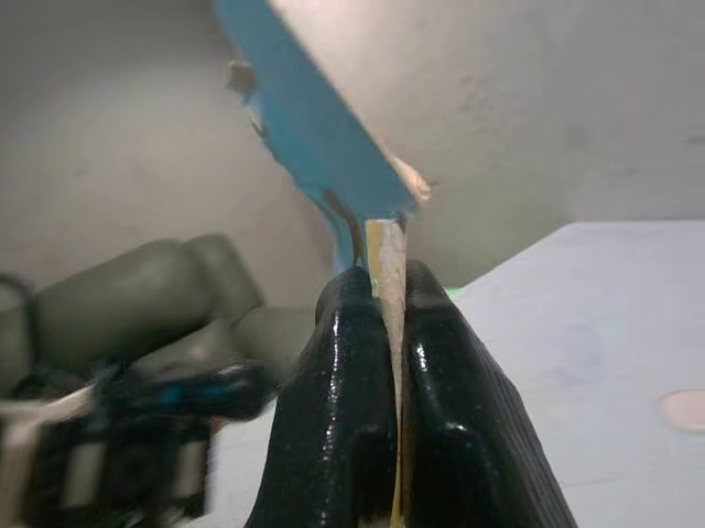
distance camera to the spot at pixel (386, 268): 7.7 centimetres
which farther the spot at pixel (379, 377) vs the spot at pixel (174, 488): the spot at pixel (174, 488)
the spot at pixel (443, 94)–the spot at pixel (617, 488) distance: 83.5 centimetres
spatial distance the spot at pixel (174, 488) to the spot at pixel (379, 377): 14.7 centimetres
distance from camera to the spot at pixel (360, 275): 8.1 centimetres
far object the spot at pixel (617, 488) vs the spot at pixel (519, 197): the spot at pixel (519, 197)
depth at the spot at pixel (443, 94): 95.4 centimetres
